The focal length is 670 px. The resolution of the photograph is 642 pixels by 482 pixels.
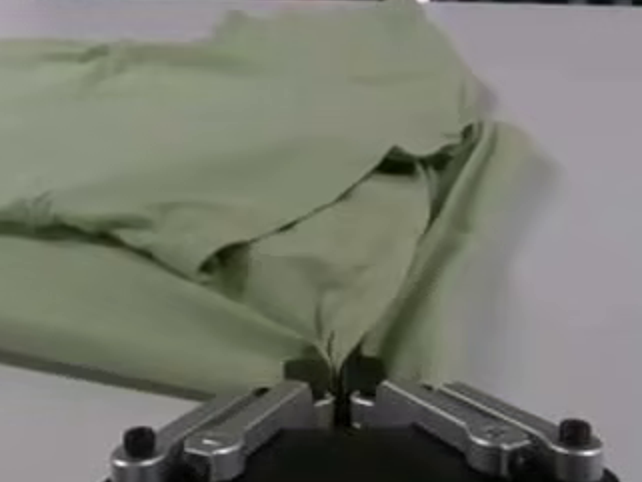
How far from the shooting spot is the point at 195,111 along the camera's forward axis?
42.0 cm

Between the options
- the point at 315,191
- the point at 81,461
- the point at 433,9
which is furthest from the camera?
the point at 433,9

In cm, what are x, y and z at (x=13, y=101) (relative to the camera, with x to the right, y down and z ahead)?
(-21.2, -9.6, 45.1)

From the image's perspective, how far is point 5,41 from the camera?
54.4 centimetres

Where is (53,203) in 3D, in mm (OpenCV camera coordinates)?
(-132, -19, 325)

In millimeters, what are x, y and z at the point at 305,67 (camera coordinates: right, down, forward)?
(-11, -123, 465)

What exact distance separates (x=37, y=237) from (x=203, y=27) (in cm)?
29.8

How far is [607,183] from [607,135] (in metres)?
0.051

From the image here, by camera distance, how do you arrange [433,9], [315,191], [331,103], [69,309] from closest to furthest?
[69,309], [315,191], [331,103], [433,9]

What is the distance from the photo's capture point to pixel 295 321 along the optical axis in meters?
0.263

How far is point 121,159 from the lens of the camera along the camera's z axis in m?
0.371

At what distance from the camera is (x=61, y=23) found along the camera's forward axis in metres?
0.596

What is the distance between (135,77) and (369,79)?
0.168m

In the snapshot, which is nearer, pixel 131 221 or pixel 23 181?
pixel 131 221

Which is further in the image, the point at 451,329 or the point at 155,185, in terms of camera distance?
the point at 155,185

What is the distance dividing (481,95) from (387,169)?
118 mm

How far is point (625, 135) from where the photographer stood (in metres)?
0.371

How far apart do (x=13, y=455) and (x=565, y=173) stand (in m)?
0.281

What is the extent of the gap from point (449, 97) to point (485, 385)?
214mm

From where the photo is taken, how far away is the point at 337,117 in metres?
0.394

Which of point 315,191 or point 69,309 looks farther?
point 315,191

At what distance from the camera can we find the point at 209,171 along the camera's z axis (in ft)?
1.140

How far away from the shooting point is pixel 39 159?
0.378m
